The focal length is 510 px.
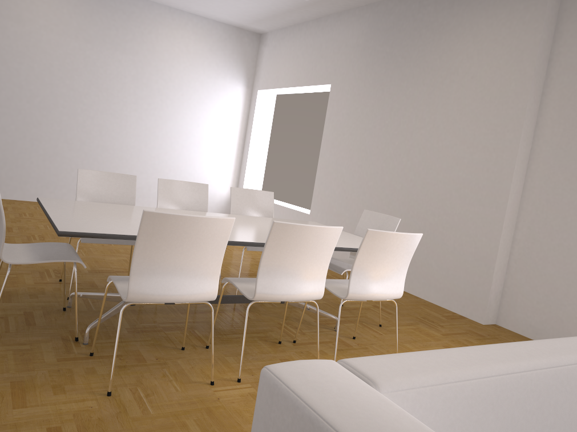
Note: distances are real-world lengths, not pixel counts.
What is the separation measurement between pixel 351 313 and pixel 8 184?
5924 millimetres

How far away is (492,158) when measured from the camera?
4930 mm

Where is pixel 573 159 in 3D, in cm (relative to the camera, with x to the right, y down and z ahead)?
(250, -50, 444)

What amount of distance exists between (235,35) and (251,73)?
0.74 metres

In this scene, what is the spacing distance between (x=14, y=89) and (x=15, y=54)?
498 mm

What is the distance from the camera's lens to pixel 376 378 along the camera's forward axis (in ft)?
3.37

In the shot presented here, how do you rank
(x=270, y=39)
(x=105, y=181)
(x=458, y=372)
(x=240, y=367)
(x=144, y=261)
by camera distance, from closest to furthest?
1. (x=458, y=372)
2. (x=144, y=261)
3. (x=240, y=367)
4. (x=105, y=181)
5. (x=270, y=39)

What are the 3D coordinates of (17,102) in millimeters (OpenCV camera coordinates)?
(-4073, -1711, 7562)

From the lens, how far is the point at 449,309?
17.2ft

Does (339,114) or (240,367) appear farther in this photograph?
(339,114)

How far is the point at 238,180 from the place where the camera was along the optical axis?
9.66 meters

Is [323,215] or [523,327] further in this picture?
[323,215]

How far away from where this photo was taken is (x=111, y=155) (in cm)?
839

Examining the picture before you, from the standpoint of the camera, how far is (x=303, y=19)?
26.1 ft

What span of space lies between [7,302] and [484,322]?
409cm

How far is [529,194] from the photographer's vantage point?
4.78 m

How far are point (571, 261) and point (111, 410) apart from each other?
3895 millimetres

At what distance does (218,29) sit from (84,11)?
2.25 m

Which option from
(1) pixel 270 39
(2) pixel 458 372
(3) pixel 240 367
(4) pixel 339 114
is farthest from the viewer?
(1) pixel 270 39

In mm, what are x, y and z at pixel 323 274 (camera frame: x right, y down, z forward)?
(209, 350, 3043)

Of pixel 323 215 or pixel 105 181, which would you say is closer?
pixel 105 181

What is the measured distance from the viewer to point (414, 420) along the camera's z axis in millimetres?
877

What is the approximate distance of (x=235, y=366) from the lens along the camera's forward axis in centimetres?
304
